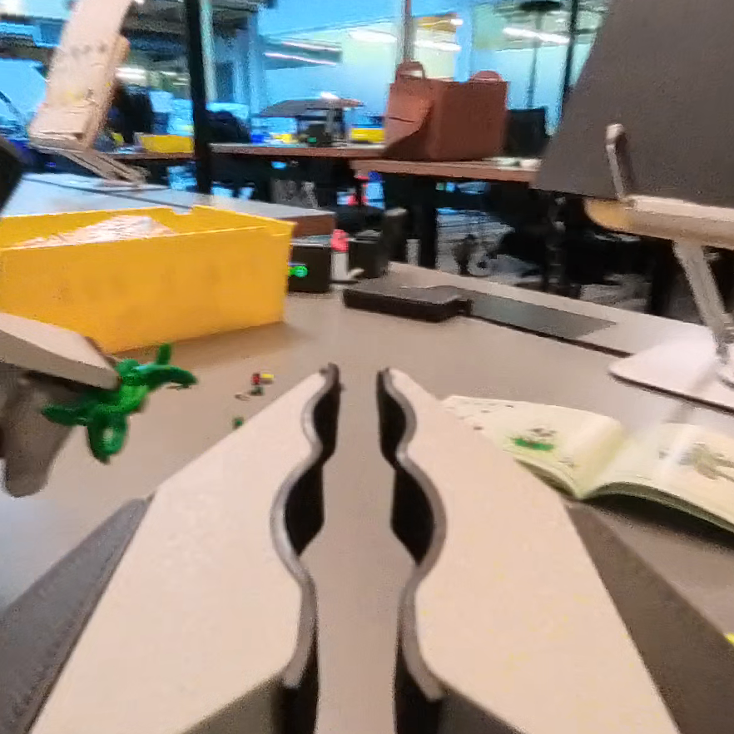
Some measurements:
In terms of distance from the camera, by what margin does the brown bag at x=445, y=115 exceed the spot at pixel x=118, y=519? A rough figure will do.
~244 centimetres
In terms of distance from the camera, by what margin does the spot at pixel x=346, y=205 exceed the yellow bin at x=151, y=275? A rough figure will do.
~322 centimetres
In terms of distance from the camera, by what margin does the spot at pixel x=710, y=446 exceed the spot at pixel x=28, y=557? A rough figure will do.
~9 centimetres
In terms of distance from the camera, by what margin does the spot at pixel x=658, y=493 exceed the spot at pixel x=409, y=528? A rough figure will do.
~24 centimetres
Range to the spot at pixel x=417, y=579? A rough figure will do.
~8 centimetres
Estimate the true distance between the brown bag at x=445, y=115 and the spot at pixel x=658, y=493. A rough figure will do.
~238 centimetres
